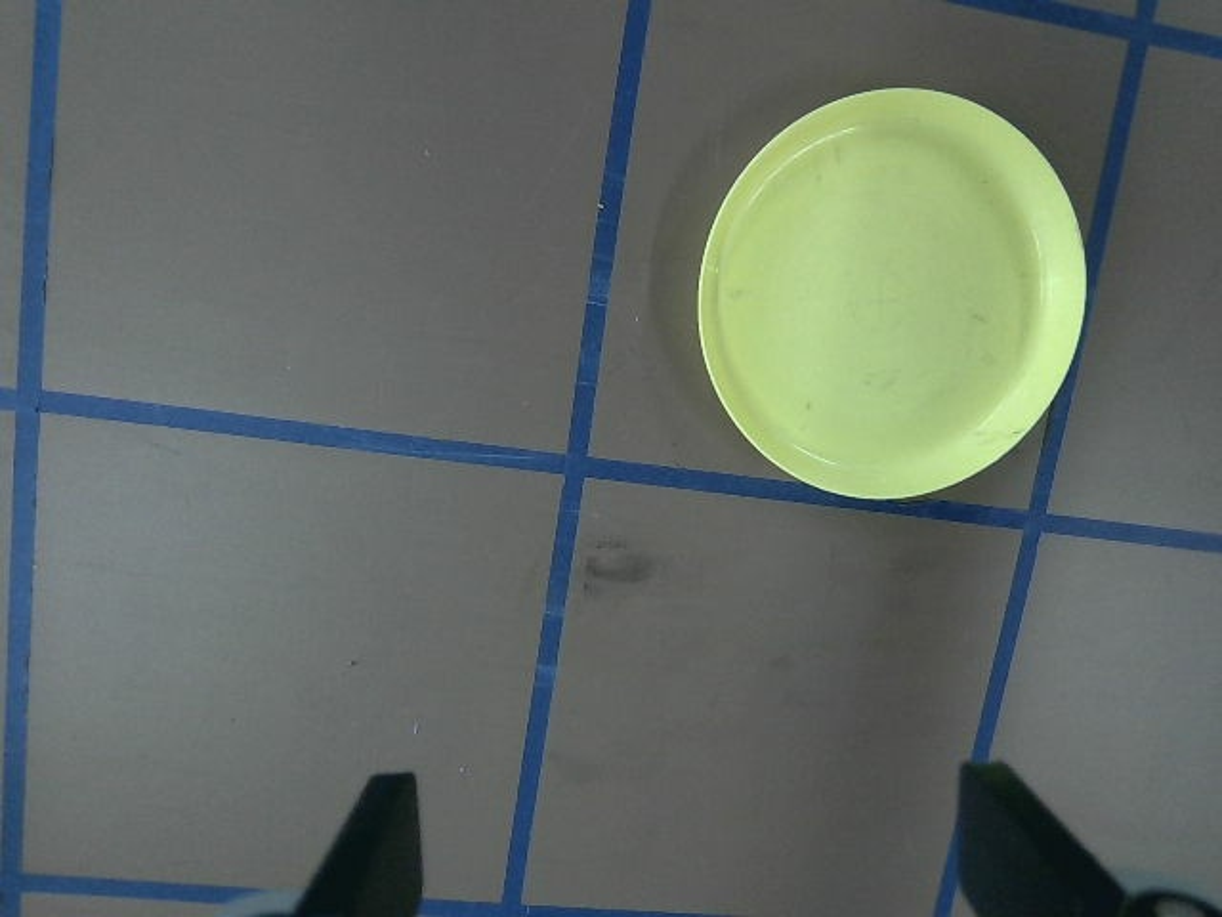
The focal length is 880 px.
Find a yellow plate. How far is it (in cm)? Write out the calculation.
Position in the image: (892, 272)
Opposite edges: (891, 90), (891, 497)
Span in pixels = 497 - 90 = 407 px
Physical span ≈ 18.5 cm
Depth = focal length · physical span / span in pixels = 880 · 18.5 / 407 = 40.0 cm
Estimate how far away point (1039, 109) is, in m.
0.412
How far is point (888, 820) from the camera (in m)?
0.473
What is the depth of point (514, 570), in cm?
42.6
